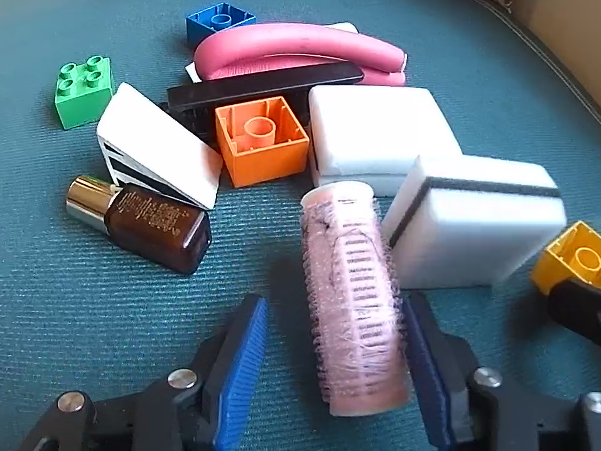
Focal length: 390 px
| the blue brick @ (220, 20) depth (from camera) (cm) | 21.4 |
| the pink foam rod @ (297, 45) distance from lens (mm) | 170 |
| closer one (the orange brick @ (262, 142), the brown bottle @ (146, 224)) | brown bottle |
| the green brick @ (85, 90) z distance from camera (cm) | 15.8 |
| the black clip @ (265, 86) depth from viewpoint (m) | 0.166 |
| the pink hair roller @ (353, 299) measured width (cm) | 2.7 |
